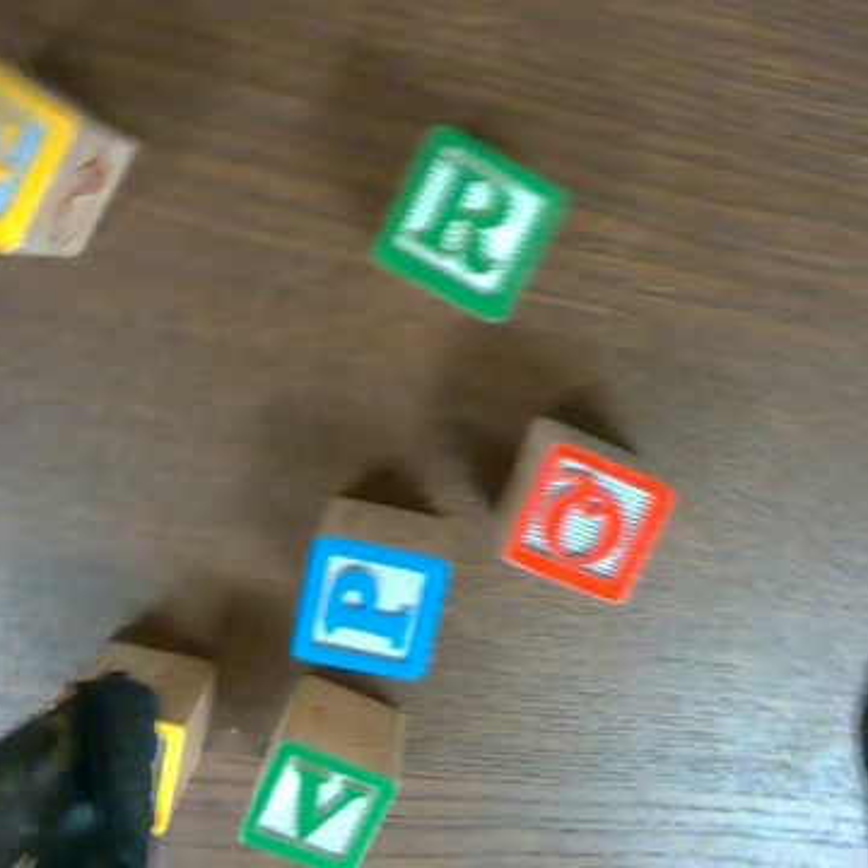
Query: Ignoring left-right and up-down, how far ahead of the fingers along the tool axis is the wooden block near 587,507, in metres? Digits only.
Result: 0.079
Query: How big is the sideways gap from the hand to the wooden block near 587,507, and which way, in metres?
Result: 0.024 to the right
